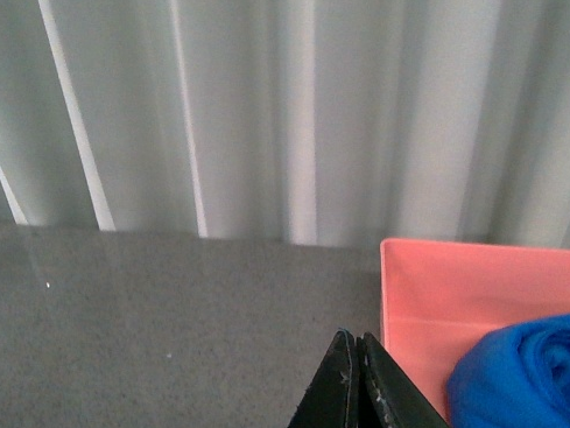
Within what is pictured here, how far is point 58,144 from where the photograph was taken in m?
0.698

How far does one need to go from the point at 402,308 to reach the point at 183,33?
409 mm

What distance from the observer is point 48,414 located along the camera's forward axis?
0.433m

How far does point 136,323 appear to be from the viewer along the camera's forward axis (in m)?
0.540

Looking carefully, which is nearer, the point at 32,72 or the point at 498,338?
the point at 498,338

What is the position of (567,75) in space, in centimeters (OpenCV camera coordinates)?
(32.2, -15.9, 52.2)

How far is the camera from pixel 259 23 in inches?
22.21

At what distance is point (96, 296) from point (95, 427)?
0.204 meters

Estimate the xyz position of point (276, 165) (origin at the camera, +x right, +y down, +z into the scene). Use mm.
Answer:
(-11, -68, 658)

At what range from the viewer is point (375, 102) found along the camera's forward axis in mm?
580

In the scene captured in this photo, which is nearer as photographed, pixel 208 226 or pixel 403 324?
pixel 403 324

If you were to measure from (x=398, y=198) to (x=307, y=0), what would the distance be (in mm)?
277

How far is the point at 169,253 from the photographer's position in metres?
0.674

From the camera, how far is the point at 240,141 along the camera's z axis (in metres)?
0.637

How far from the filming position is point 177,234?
71.8 cm

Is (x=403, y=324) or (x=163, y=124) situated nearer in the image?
(x=403, y=324)

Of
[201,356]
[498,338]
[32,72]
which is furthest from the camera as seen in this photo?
[32,72]

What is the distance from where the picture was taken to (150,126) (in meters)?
0.659

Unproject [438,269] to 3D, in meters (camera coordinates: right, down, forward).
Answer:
(0.168, 0.061, 0.496)

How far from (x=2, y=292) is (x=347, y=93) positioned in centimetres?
50.8

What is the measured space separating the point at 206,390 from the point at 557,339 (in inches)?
12.71

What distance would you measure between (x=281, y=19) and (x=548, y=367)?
0.450m

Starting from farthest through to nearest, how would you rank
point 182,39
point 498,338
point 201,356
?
point 182,39 → point 201,356 → point 498,338
